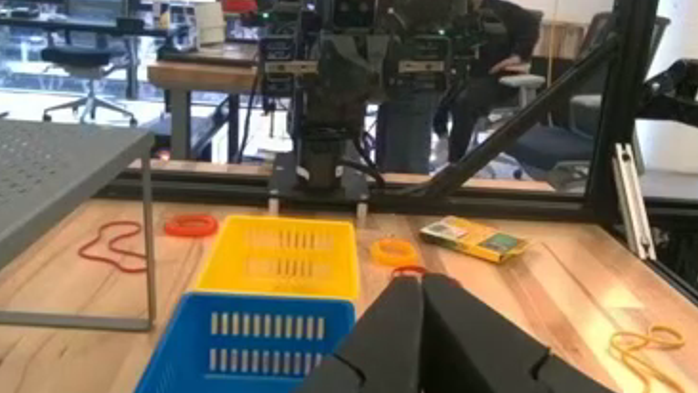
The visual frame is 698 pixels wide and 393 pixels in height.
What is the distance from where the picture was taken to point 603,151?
76.0 centimetres

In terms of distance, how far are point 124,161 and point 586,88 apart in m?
0.543

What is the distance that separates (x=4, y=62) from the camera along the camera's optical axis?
13.476ft

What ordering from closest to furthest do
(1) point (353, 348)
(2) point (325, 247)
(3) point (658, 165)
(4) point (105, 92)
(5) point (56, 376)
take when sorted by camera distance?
(1) point (353, 348) < (5) point (56, 376) < (2) point (325, 247) < (3) point (658, 165) < (4) point (105, 92)

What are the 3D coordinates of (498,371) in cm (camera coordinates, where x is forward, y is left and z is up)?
(6.9, -1.7, -2.0)

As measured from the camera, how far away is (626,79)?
0.726 m

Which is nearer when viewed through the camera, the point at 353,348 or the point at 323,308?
the point at 353,348

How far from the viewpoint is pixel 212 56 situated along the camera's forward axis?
2.224 metres

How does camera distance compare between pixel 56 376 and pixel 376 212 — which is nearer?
pixel 56 376

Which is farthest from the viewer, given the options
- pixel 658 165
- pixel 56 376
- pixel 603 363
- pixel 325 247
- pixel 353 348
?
pixel 658 165

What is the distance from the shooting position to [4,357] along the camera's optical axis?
0.428 meters

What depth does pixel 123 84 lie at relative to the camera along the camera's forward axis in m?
4.095

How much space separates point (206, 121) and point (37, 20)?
190.4 centimetres

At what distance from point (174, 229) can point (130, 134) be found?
0.871ft

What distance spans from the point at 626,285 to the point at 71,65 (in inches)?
159.25

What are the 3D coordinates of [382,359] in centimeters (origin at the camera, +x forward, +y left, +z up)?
(7.2, -0.4, -1.9)

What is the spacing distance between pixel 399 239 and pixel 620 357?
10.92 inches

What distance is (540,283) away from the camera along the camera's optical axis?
60.5cm

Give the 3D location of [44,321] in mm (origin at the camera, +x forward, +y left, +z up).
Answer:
(473, 230, -95)

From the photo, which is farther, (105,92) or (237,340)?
(105,92)

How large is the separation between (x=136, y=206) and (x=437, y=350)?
0.697 meters

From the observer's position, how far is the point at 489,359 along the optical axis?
72 millimetres

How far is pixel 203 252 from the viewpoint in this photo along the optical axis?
0.618m
